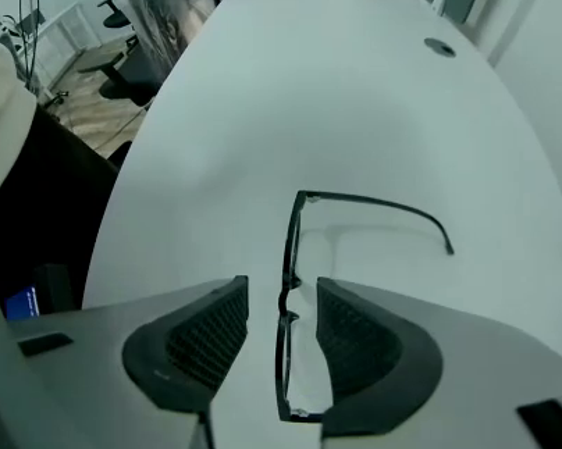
Depth of the surface at [365, 275] from the viewer? No need to be exact. Roughly 0.18 metres.
How far does the surface at [337, 188] lie from the point of view of this shot? No need to be exact. Roughly 0.20 metres.
What's the depth to the surface at [437, 142]? No need to be exact. Roughly 0.21 metres.
Between the surface at [365, 275] and the surface at [333, 132], what's the distance? No need to be exact. Roughly 0.15 metres.
